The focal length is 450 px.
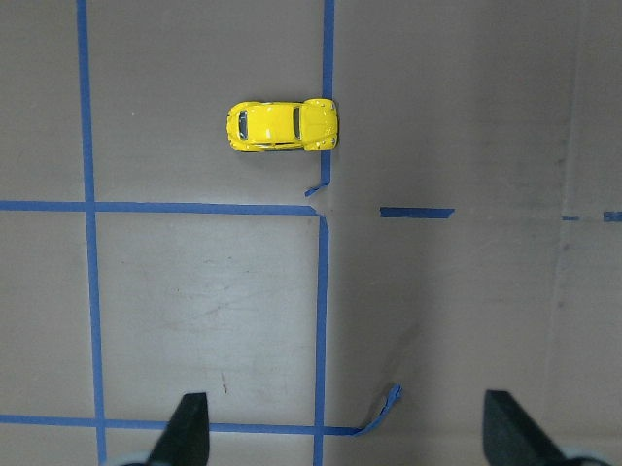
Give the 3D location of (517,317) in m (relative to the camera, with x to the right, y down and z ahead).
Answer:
(0.211, 0.089, 0.469)

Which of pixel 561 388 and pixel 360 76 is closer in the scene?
pixel 360 76

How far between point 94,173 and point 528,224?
44.6 centimetres

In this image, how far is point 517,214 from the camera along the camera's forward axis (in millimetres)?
455

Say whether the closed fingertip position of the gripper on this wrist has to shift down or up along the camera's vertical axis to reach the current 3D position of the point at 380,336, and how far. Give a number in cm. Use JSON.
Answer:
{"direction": "down", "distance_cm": 5.2}

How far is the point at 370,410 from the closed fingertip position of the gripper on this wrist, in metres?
0.36

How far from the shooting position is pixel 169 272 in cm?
47.3

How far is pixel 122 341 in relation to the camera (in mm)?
485

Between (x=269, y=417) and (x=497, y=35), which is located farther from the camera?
(x=269, y=417)

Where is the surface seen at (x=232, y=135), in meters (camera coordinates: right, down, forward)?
(-0.079, -0.093, 0.432)

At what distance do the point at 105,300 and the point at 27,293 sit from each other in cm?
8.5

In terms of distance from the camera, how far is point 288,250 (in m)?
0.47

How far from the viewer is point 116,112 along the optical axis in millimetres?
453

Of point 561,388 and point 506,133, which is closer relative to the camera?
point 506,133

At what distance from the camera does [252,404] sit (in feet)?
1.61

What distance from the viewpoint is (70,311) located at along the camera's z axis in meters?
0.48

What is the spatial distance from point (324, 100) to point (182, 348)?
29.9 centimetres

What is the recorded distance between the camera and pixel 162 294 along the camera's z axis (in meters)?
0.48

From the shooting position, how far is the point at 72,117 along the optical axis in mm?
454

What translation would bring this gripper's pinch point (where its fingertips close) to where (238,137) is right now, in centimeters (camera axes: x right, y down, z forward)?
(-8.5, -14.9, 26.6)

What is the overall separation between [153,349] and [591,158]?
49.4 cm

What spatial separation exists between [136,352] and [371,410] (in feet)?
0.86

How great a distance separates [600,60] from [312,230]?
1.068 feet

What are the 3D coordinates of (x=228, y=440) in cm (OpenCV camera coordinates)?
(-9.6, 23.0, 49.7)

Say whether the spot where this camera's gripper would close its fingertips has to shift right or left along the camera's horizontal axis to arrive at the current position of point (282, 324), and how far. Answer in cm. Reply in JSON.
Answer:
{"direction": "left", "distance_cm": 4.7}
